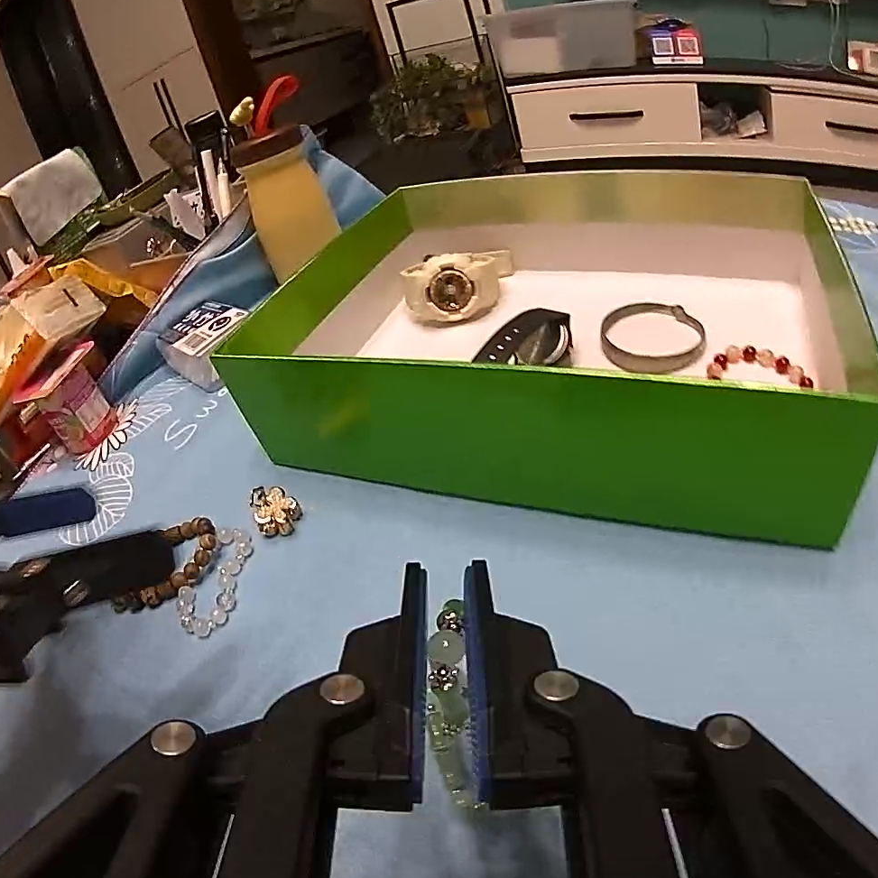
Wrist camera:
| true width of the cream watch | 1.6 in |
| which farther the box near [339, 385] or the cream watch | the cream watch |
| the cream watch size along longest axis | 2.4 in |
